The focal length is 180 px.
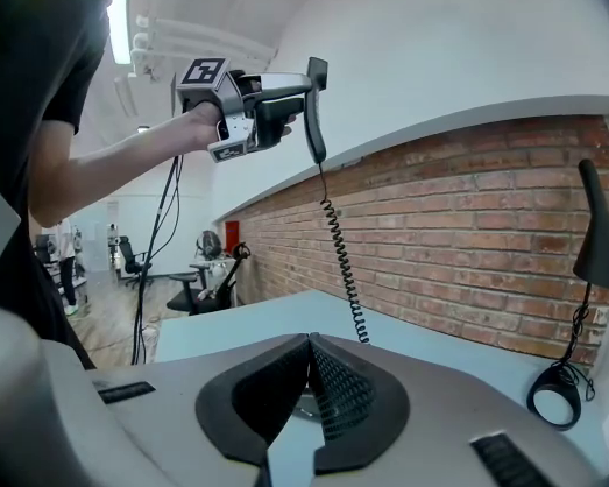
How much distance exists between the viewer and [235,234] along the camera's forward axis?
239.1cm

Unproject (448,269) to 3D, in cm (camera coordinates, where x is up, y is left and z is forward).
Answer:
(-8.1, -45.7, 46.0)

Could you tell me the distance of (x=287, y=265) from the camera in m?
1.320

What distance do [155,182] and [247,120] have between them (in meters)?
4.565

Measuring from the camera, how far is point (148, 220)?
10.652 feet

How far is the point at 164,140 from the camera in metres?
0.188

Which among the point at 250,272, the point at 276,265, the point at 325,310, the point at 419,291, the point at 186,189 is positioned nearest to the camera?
the point at 419,291

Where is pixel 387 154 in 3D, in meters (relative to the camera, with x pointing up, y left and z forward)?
(0.356, -0.325, 0.620)

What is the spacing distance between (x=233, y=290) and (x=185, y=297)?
62.1cm

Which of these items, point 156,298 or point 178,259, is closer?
point 156,298

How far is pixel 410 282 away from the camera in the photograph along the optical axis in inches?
22.47

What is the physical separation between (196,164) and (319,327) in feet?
14.435

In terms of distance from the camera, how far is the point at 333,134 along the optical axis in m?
0.672

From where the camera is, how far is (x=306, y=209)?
3.536 ft

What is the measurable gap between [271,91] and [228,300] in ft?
6.541

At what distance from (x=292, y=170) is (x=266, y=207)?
2.345 ft

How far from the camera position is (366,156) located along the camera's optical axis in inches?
27.61

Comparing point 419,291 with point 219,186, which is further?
point 219,186

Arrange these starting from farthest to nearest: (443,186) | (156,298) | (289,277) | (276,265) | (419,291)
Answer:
(156,298) → (276,265) → (289,277) → (419,291) → (443,186)

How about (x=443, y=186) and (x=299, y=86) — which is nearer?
(x=299, y=86)

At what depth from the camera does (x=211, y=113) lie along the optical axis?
197 millimetres

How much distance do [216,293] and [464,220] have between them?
2085 mm

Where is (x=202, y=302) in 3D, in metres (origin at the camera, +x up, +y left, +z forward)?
(-0.591, 1.045, 1.611)
